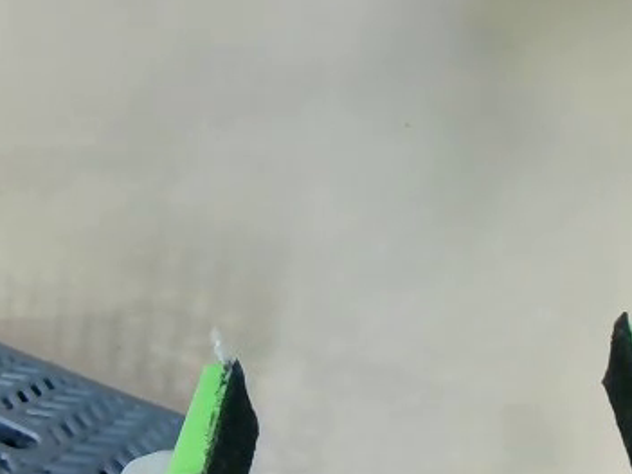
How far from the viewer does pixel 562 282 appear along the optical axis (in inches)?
10.96

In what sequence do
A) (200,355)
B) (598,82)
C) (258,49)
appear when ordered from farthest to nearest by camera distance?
(200,355) > (258,49) > (598,82)

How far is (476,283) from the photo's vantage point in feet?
0.937

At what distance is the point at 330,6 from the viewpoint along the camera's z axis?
0.932ft

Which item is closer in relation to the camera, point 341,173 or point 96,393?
point 341,173

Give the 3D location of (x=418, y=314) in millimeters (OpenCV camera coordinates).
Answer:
(46, 35, 292)

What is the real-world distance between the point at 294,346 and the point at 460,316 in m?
0.078

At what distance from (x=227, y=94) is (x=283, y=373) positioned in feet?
0.439

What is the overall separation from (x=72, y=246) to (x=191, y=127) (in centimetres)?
8.9

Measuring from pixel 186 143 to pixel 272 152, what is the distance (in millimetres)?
43

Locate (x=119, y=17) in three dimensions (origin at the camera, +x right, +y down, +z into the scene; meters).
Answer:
(-0.098, -0.109, 0.304)

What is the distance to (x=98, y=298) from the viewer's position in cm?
32.2

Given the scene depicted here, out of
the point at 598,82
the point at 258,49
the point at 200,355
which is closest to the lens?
the point at 598,82

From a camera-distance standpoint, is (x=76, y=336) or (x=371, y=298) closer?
(x=371, y=298)

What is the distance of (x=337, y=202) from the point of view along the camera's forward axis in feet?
0.962

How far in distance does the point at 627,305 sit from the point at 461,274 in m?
0.079

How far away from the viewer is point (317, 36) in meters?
0.287

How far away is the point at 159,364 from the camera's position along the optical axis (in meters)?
0.319

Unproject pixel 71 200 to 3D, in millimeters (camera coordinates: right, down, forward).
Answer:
(-125, -18, 319)

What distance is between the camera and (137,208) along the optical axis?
0.312 meters

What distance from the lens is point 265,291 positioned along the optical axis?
0.997 ft

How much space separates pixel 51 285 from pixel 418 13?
0.229 m
